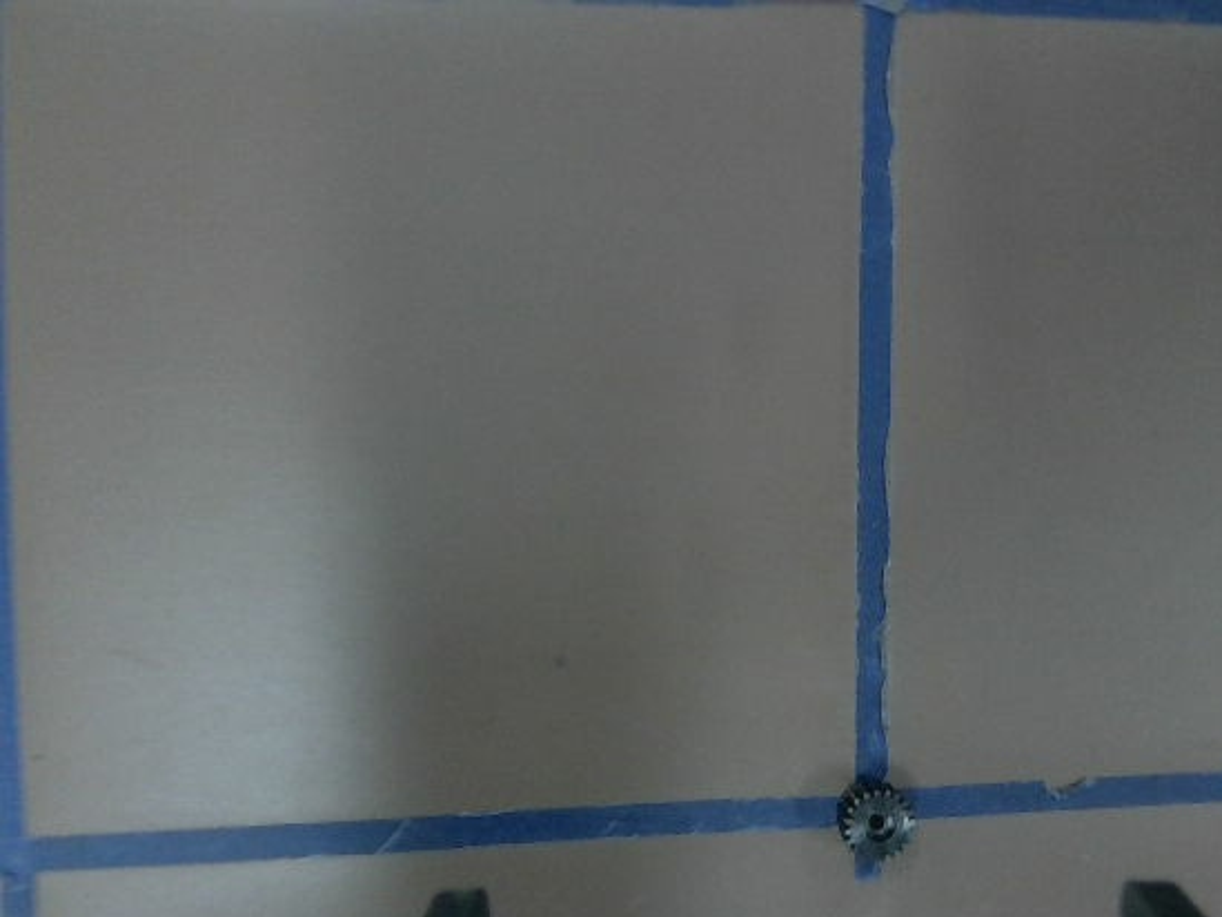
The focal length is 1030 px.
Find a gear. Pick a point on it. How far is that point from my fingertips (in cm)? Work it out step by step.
Where the fingertips would meet: at (798, 908), depth: about 16.0 cm
Gear: at (873, 811), depth: about 31.1 cm
Ahead = object depth - fingertip depth = 31.1 - 16.0 = 15.1 cm
Right of the fingertips: about 3.4 cm
Down from the fingertips: about 2.5 cm
Total distance = sqrt(ahead^2 + right^2 + down^2) = sqrt(15.1^2 + 3.4^2 + 2.5^2) = 15.7 cm
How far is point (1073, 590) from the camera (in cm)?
31.6
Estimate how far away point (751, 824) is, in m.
0.309
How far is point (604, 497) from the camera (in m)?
0.298
